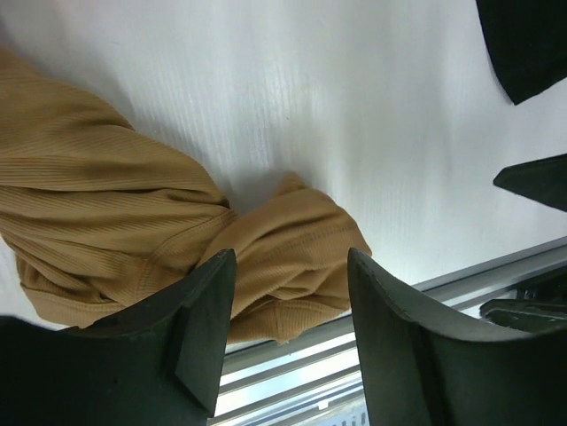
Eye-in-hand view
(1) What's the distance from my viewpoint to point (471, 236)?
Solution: Around 33.4cm.
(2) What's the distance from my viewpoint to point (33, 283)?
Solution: Around 19.2cm.
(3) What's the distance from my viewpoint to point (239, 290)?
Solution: Around 20.6cm.
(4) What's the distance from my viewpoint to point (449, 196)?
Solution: Around 30.7cm.
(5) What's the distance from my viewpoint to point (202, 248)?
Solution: Around 21.3cm.
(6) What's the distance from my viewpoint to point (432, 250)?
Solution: Around 32.1cm.
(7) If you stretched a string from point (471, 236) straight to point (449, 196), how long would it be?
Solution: Around 5.7cm.
